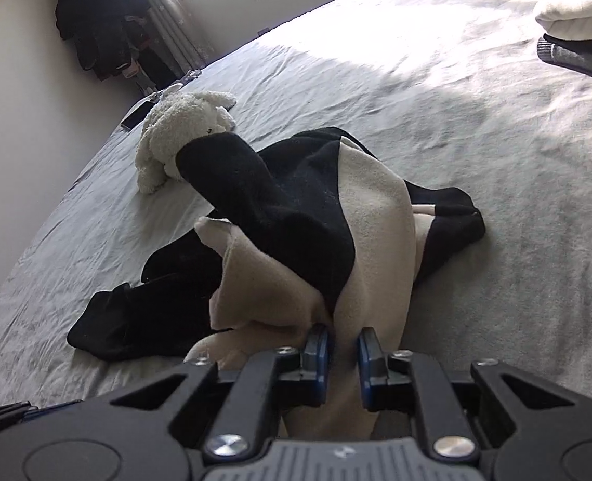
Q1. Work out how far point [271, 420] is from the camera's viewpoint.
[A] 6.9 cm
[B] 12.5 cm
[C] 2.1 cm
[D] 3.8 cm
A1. A

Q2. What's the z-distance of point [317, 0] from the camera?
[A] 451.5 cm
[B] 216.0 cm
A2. B

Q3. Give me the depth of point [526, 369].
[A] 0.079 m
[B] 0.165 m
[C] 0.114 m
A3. B

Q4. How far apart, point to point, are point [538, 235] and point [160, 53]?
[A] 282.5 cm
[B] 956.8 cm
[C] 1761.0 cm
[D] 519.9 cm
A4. A

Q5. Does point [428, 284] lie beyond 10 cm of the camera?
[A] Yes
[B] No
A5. A

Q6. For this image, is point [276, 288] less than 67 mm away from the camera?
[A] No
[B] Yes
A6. A

